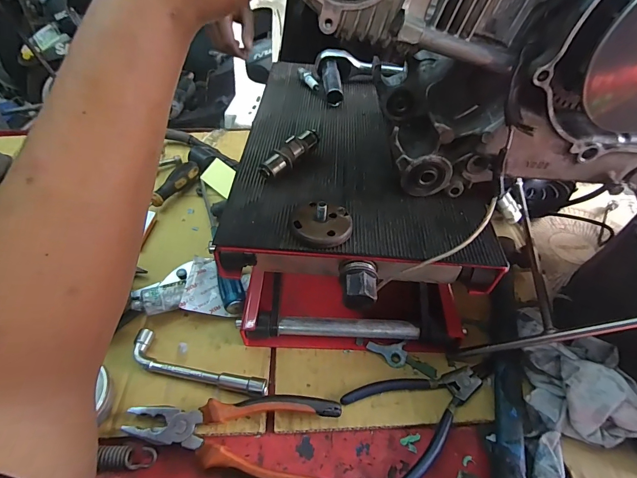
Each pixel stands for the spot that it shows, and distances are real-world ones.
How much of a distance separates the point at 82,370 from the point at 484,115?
32.6cm

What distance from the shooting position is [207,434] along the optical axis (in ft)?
1.06

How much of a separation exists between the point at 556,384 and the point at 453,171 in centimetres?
22.2

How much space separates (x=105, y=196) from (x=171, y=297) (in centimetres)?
22.3

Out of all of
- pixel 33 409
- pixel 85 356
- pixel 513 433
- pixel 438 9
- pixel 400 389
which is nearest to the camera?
pixel 33 409

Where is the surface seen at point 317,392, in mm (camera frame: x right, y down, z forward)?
(-1, 155, 350)

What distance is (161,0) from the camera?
0.640 ft

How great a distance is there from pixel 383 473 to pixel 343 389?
0.08m

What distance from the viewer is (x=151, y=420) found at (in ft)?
1.08

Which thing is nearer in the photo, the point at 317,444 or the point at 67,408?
the point at 67,408

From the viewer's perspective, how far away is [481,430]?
1.089 feet

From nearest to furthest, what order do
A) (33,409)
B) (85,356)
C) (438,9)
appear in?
1. (33,409)
2. (85,356)
3. (438,9)

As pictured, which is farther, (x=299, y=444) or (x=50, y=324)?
(x=299, y=444)

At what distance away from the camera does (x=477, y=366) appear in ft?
1.21

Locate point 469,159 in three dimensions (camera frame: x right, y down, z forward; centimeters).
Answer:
(12.5, -6.6, 30.1)

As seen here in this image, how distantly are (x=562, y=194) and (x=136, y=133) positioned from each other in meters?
0.53

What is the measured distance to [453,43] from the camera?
0.813 ft

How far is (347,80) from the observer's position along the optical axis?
18.44 inches

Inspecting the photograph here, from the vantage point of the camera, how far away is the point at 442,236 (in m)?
0.29

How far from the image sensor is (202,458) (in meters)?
0.30

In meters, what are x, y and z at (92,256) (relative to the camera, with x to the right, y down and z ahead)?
(-0.127, 0.010, 0.198)

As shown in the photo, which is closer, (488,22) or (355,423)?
(488,22)

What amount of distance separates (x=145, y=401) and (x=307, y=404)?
6.47 inches
